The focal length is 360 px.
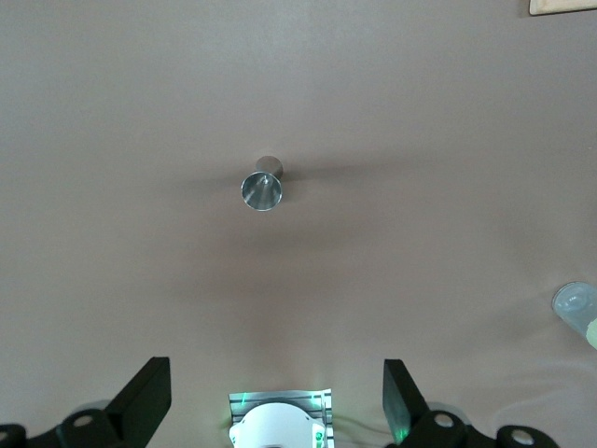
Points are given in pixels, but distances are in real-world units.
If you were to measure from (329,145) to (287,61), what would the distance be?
126 millimetres

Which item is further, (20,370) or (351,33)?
(20,370)

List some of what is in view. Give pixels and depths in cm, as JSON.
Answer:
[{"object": "jigger", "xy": [261, 186], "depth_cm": 43.0}]

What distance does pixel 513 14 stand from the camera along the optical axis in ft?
1.515

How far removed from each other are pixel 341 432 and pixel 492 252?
1.525 ft

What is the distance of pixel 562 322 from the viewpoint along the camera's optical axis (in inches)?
25.12

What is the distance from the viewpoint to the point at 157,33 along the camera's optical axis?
46.7 cm

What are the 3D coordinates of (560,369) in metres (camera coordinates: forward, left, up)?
(0.676, -0.488, -0.267)

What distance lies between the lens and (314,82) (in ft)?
1.611

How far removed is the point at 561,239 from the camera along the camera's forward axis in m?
0.579

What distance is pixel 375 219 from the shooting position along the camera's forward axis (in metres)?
0.565

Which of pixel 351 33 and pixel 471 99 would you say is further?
pixel 471 99

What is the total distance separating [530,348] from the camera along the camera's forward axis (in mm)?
658

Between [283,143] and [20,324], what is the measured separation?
562 mm

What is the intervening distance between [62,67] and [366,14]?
1.341 ft

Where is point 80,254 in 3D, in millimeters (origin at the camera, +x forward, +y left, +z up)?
(582, 359, -43)

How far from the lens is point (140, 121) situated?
1.666ft

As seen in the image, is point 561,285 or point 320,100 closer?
point 320,100
